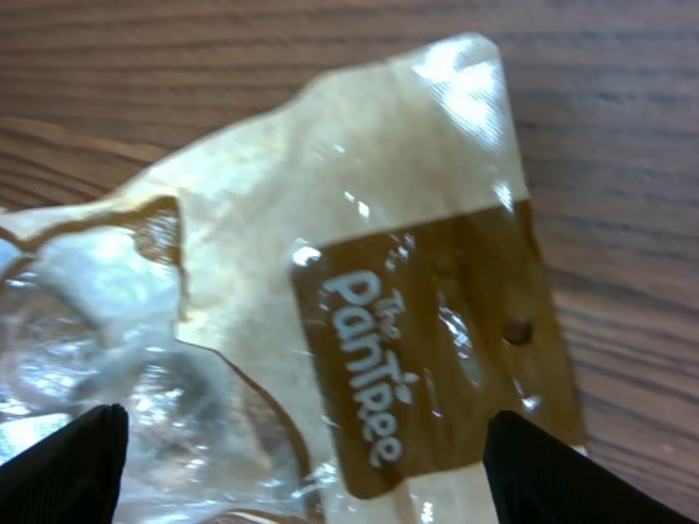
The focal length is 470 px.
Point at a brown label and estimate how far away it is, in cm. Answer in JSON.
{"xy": [434, 339], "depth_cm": 13.3}
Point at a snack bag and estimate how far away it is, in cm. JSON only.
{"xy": [289, 297], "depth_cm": 14.4}
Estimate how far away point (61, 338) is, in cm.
17.3
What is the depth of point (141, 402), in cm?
17.0
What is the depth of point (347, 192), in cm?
13.5
